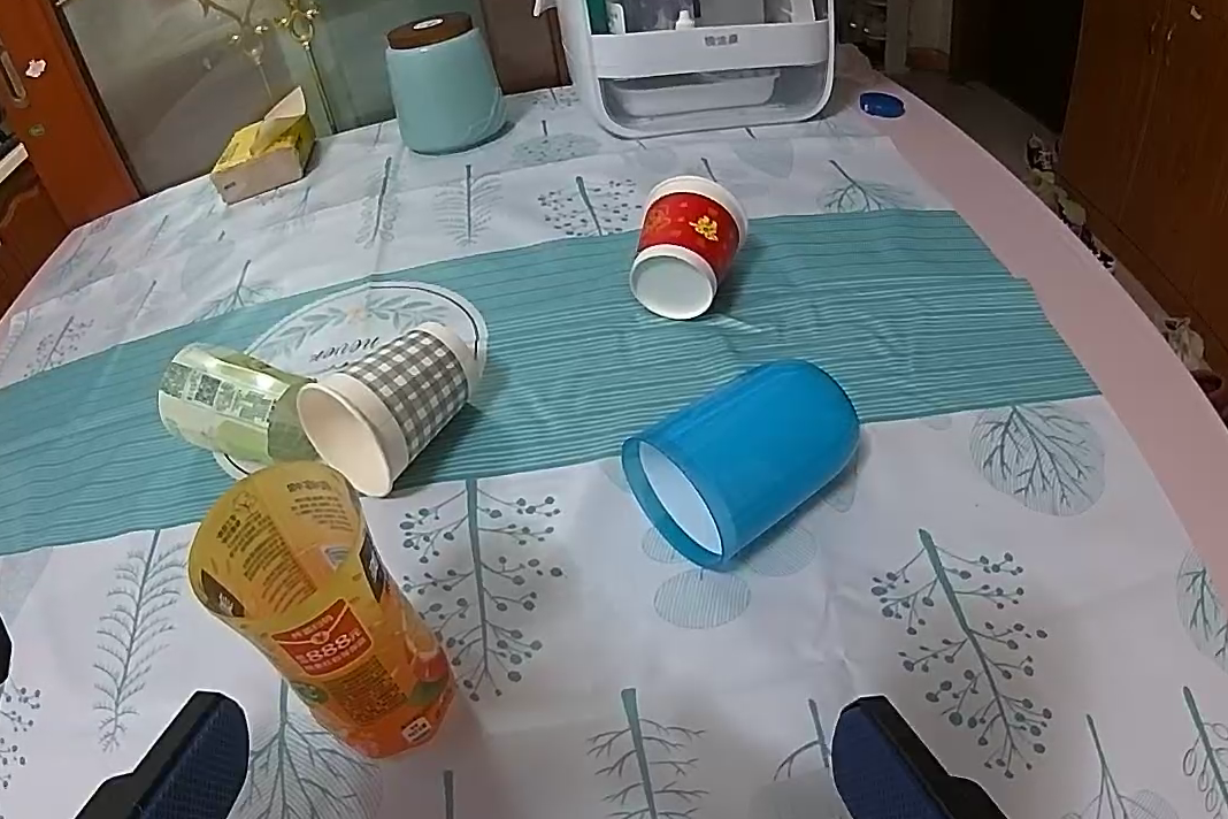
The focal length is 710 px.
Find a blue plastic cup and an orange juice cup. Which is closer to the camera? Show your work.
Blue plastic cup: pixel (741, 459), depth ≈ 29.9 cm
Orange juice cup: pixel (327, 609), depth ≈ 21.1 cm
Compare the depths: 21.1 < 29.9
Closer to the camera: orange juice cup
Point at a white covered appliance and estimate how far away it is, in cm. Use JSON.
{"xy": [700, 6], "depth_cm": 52.4}
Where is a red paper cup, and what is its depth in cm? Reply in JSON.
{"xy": [683, 242], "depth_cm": 40.4}
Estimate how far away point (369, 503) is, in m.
0.392
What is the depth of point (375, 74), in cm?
77.0
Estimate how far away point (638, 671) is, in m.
0.306
